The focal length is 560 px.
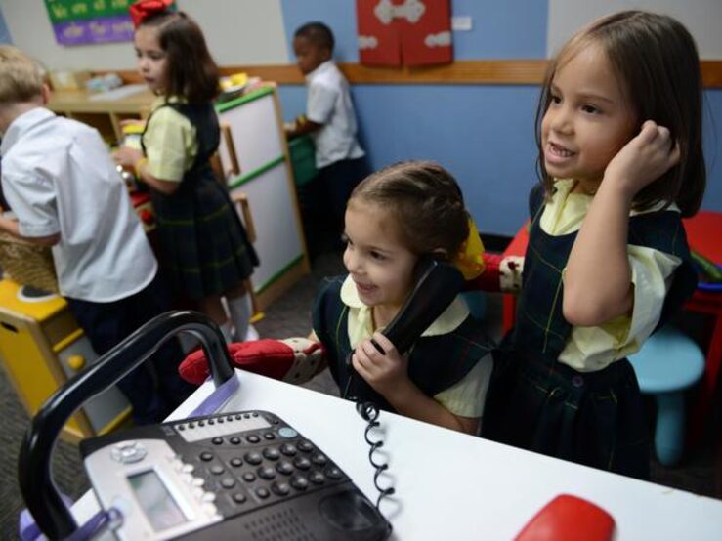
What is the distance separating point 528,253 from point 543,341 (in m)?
0.12

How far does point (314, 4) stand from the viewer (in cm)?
253

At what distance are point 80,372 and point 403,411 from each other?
0.40 meters

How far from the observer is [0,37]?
141 inches

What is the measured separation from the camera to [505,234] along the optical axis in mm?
2631

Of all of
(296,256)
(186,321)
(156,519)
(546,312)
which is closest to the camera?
(156,519)

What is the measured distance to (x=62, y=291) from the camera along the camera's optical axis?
1456mm

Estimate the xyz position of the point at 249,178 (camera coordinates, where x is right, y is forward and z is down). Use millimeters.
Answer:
(-426, 2151, -353)

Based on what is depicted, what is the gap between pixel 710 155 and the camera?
6.26ft

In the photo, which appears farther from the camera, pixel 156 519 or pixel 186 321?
pixel 186 321

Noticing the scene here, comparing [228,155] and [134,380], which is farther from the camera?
[228,155]

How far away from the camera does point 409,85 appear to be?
8.21ft

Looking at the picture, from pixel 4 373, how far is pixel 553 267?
216 centimetres

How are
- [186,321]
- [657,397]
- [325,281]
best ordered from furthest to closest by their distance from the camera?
[657,397] → [325,281] → [186,321]

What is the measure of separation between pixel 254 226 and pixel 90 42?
191 centimetres

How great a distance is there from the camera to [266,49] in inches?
109

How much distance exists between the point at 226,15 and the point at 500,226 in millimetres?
1697

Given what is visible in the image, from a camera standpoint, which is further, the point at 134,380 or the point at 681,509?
the point at 134,380

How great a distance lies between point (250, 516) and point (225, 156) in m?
1.73

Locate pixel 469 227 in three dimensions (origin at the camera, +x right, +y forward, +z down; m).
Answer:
(0.15, 0.76, -0.06)

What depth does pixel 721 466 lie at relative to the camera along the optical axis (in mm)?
1369

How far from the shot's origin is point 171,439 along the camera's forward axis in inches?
19.6

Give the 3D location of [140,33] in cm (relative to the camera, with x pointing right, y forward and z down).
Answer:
(-58, 148, -62)
